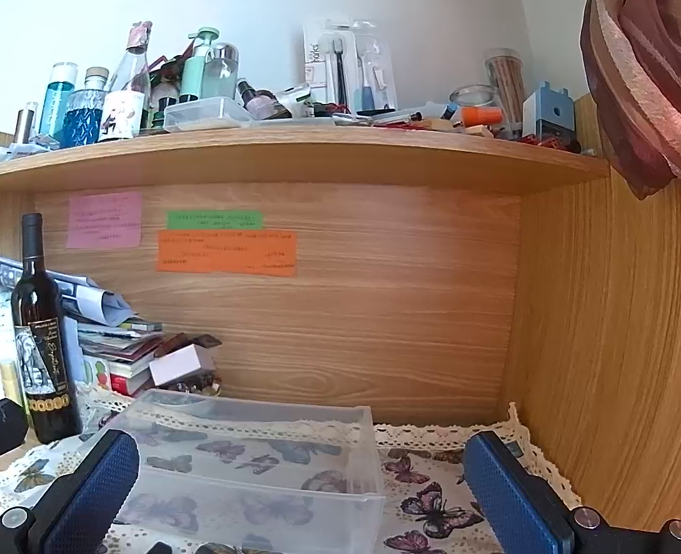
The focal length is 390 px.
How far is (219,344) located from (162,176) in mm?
251

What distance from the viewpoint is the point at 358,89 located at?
18.45 inches

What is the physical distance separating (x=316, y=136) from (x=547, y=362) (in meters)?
0.352

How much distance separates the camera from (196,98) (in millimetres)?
406

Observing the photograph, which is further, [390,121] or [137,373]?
[137,373]

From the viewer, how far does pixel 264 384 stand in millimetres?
538

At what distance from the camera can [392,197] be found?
51.7cm

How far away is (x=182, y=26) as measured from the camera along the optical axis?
0.501 m

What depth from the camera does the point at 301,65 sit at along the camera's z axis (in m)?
0.517

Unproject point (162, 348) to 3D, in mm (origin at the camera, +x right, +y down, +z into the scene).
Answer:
(-227, 89, 453)

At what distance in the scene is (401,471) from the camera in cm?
39.4

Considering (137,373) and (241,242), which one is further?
(241,242)

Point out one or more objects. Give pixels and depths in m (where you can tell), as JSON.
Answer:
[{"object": "dark wine bottle", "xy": [41, 344], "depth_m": 0.346}, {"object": "clear plastic box", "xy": [261, 469]}]

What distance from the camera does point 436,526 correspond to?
0.984 ft

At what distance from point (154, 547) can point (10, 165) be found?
1.369 feet

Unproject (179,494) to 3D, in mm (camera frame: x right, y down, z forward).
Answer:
(-122, 166, 245)

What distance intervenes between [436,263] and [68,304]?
0.497 m

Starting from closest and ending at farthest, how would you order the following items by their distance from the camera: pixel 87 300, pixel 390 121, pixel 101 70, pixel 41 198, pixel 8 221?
pixel 390 121 < pixel 101 70 < pixel 87 300 < pixel 8 221 < pixel 41 198
